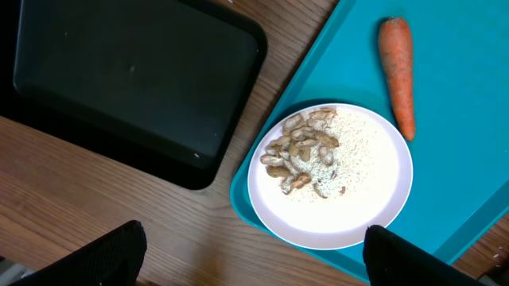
**Question:** Please identify whether the teal tray at (458, 199) or the carrot is closer to the gripper's fingertips.
**Answer:** carrot

**Question:** Hey, quick one: is the plate at (324, 226) or the black tray at (67, 96) farther from the gripper's fingertips?
**Answer:** black tray

